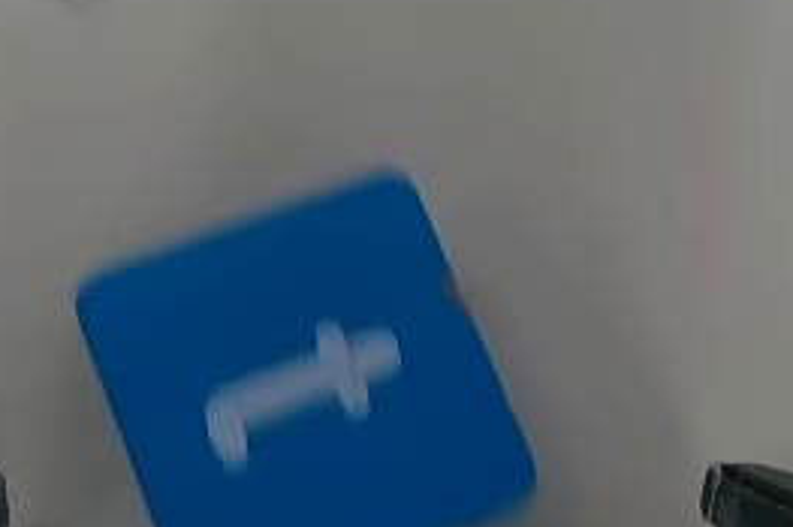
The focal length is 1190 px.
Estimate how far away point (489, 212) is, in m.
0.130
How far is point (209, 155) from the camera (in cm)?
13.2
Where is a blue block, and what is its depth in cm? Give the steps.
Location: (303, 383)
Opposite edges: (130, 458), (475, 330)
Apparent size = √((475 - 130)² + (458 - 330)²) = 368 px
Real size ≈ 3.4 cm
Depth = focal length × real size / apparent size = 1190 × 3.4 / 368 = 11.0 cm
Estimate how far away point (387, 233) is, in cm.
11.3
